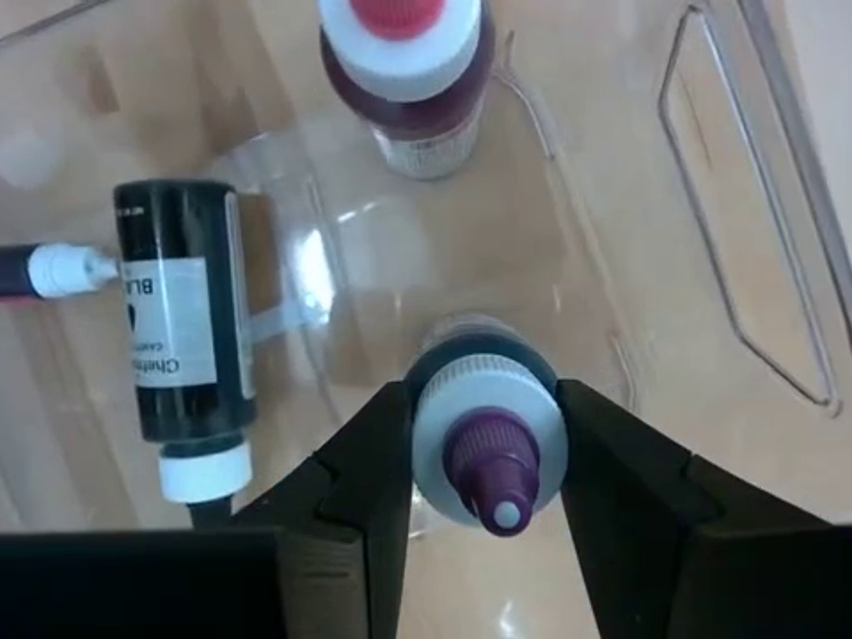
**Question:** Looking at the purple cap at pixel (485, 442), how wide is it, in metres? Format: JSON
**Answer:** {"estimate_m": 0.014}

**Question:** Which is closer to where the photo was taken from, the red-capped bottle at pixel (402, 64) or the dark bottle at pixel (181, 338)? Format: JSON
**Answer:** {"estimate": "red-capped bottle"}

